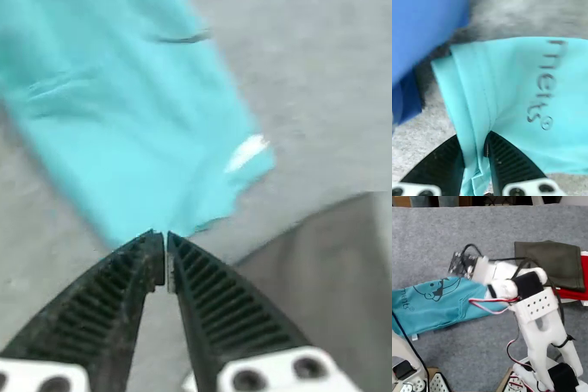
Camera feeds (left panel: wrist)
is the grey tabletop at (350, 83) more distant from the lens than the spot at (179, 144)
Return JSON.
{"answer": true}
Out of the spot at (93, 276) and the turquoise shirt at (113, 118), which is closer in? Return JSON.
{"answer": "spot at (93, 276)"}
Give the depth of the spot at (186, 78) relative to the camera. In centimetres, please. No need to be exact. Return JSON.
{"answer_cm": 28}
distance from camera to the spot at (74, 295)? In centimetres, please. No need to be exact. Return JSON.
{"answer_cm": 10}
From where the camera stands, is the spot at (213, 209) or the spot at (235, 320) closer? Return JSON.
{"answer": "spot at (235, 320)"}
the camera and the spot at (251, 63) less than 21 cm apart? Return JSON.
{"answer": false}
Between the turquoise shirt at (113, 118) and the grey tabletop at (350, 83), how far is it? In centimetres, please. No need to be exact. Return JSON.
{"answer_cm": 20}
